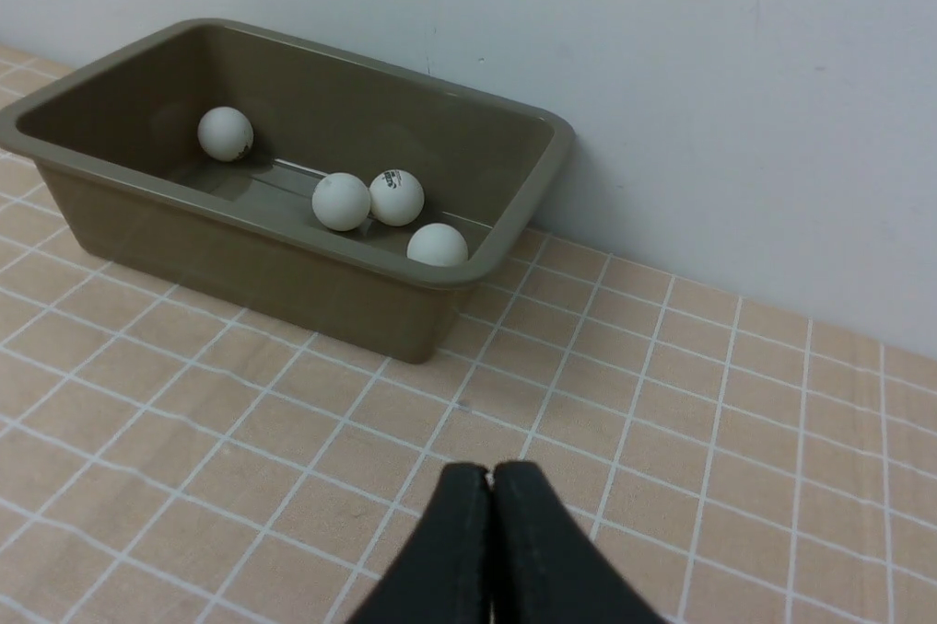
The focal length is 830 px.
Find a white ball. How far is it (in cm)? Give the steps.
Location: (226, 128)
Edges: (198, 134), (253, 134)
Size in the image = 253 - 198 = 55 px
Actual size ≈ 3.9 cm
Depth = focal length * actual size / size in the image = 830 * 3.9 / 55 = 58.9 cm
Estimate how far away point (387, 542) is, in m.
0.396
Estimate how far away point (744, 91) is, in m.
0.525
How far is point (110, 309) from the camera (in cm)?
49.6
